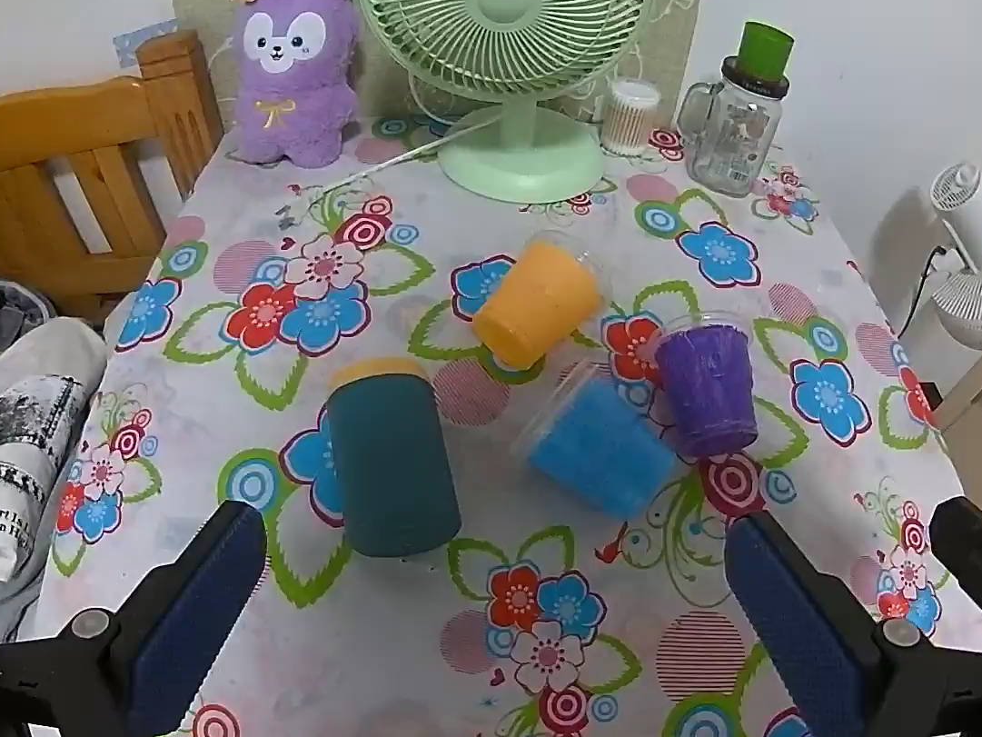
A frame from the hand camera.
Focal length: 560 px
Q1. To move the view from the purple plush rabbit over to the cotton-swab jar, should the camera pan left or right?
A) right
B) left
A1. A) right

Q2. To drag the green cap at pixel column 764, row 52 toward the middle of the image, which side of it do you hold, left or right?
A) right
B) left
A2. B) left

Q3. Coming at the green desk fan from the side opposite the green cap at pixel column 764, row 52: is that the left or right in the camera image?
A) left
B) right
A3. A) left

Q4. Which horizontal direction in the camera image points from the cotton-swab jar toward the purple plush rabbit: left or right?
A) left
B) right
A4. A) left

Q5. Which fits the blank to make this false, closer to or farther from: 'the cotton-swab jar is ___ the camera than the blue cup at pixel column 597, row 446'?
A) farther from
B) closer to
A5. B) closer to

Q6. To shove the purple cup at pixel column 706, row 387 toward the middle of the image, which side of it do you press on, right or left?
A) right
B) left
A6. A) right

